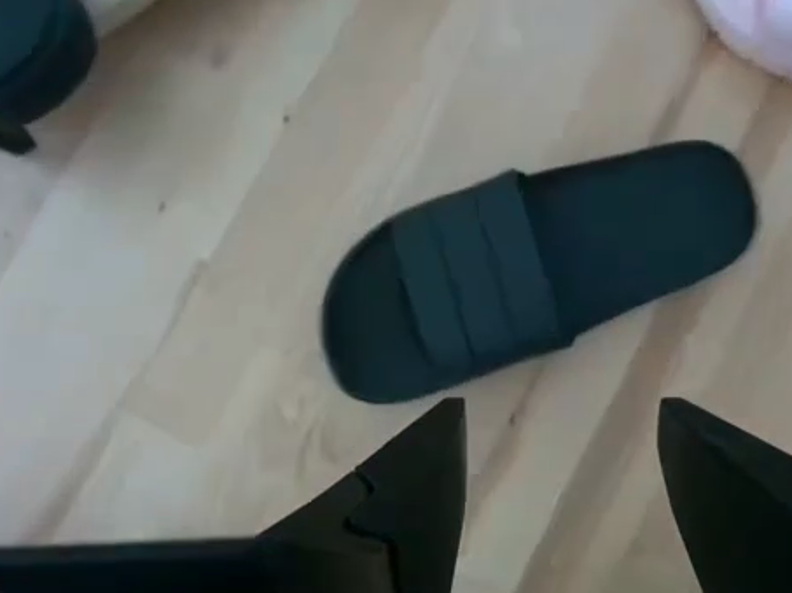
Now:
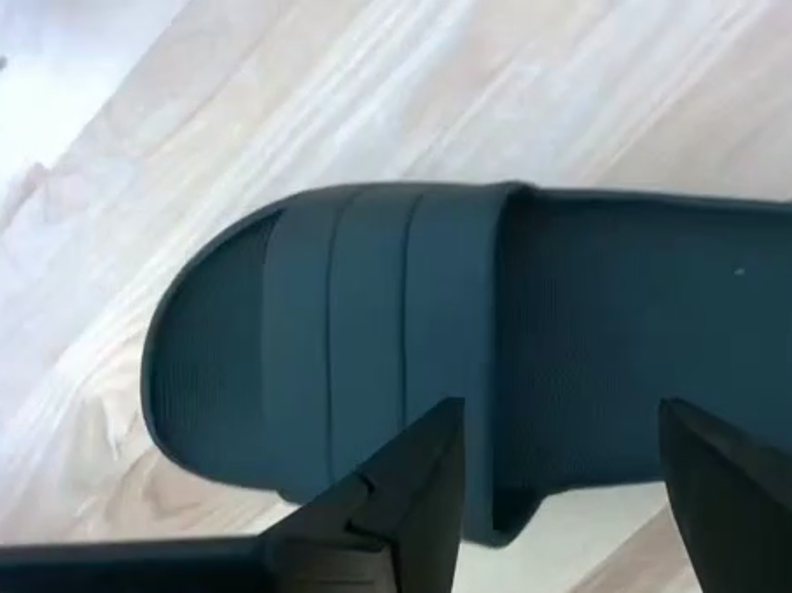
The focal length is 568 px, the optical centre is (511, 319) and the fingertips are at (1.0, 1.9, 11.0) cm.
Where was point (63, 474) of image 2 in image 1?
[260, 458]
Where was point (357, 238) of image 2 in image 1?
[447, 220]
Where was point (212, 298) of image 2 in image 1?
[361, 285]
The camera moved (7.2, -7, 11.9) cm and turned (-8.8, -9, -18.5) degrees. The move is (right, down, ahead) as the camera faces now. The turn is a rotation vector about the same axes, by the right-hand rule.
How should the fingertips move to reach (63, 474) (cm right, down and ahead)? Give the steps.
Match in image 1: (260, 458)
Lens distortion: small
Without the rotation = (260, 458) rotated by (8.8, 9, 18.5) degrees = (347, 298)
Shift in x = 347 − 63 = 284 px
Pixels from centre = 347 − 511 = -164 px
Depth = (focal length × move right − pixels from centre × move ahead) / shift = (568 × 7.2 − (-164) × 11.9) / 284 = (4089.6 − (-1951.6)) / 284 = 6041.2 / 284 = 21.3 cm
Right of the camera ≈ -17.1 cm
Down from the camera ≈ 5.9 cm
Offset = (right, down, depth) − fingertips = (-17.1, 5.9, 21.3) − (1.0, 1.9, 11.0) = (-18.1, 4.0, 10.3) cm
Between the fingers? no
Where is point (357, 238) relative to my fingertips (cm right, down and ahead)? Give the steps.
Match in image 1: (447, 220)
Lens distortion: small
Without the rotation = (447, 220) rotated by (8.8, 9, 18.5) degrees = (585, 127)
Shift in x = 585 − 357 = 228 px
Pixels from centre = 585 − 511 = 74 px
Depth = (focal length × move right − pixels from centre × move ahead) / shift = (568 × 7.2 − 74 × 11.9) / 228 = (4089.6 − 880.6) / 228 = 3209 / 228 = 14.1 cm
Right of the camera = (x − centre x) × depth / focal length = (357 − 511) × 14.1 / 568 = -3.8 cm
Down from the camera = (y − centre y) × depth / focal length = (238 − 319) × 14.1 / 568 = -2.0 cm
Offset = (right, down, depth) − fingertips = (-3.8, -2.0, 14.1) − (1.0, 1.9, 11.0) = (-4.8, -3.9, 3.1) cm
Between the fingers? no
